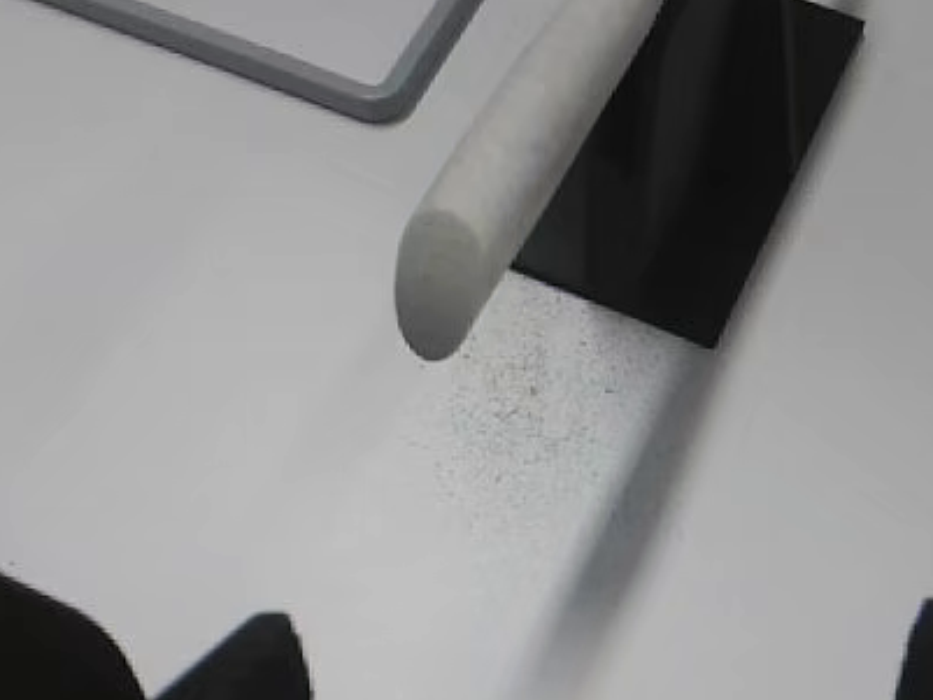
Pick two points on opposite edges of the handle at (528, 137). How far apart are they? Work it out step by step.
True span ≈ 2.0 cm
Endpoints: (485, 110), (570, 163)
Span in pixels = √((570 - 485)² + (163 - 110)²) = 100 px
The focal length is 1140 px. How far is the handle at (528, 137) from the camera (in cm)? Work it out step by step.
Distance from the camera = focal length · true span / span in pixels = 1140 · 2.0 / 100 = 22.8 cm
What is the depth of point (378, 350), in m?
0.374
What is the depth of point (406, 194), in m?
0.400
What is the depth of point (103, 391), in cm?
36.4
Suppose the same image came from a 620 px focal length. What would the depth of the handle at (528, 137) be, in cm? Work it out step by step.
Distance from the camera = focal length · true span / span in pixels = 620 · 2.0 / 100 = 12.4 cm
